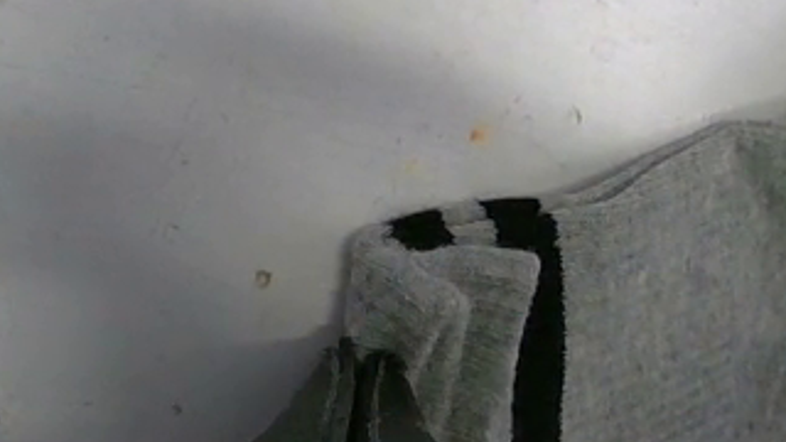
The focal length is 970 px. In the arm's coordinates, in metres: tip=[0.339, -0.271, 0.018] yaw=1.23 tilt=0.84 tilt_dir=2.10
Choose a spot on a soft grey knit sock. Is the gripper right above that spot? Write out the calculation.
Soft grey knit sock: at (627, 337)
Where the gripper would land: (336, 357)
Gap right in the image ≈ 0.058 m
Gap up in the image ≈ -0.006 m (as if seen from straight overhead; perspective puts the point's pixel above the landing spot)
Image right, in the arm's axes = (cos(yaw), sin(yaw)) = (cos(1.23), sin(1.23)) = (0.334, 0.942)
Image up, in the arm's axes = (-sin(yaw), cos(yaw)) = (-0.942, 0.334)
Move = gap right × image right + gap up × image up = 0.058 × (0.334, 0.942) + (-0.006) × (-0.942, 0.334) = (0.025, 0.053) m
Goal = tip + move = (0.339, -0.271) + (0.025, 0.053) = (0.364, -0.218) m
Length of the move = √(0.025² + 0.053²) = 0.059 m
Lined up (within 0.02 m)? 0.059 ≥ 0.02, so no
